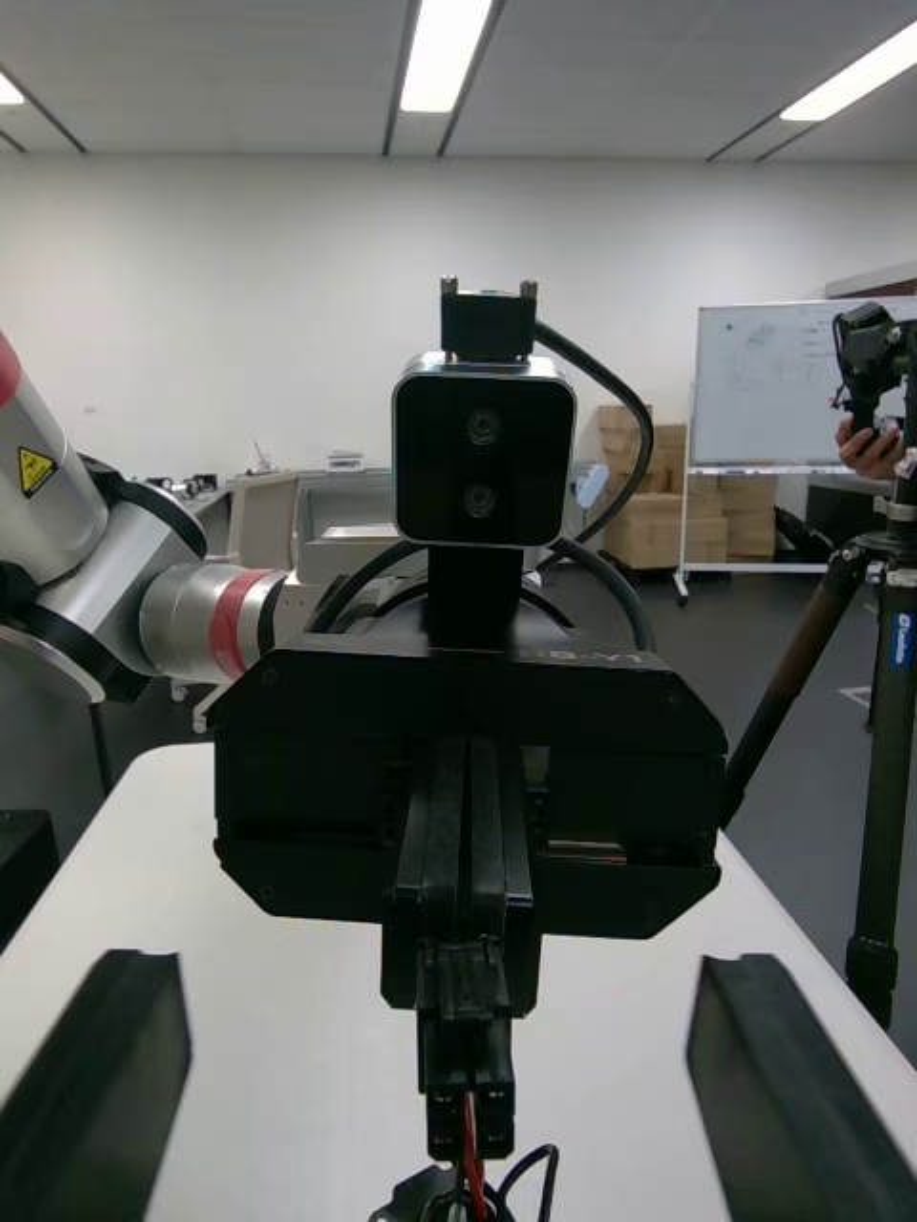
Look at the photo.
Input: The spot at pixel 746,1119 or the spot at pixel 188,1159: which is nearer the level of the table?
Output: The spot at pixel 188,1159.
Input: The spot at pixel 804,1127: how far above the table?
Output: 39.2 cm.
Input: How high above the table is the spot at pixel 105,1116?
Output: 39.4 cm.
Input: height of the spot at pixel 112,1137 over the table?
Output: 39.0 cm.
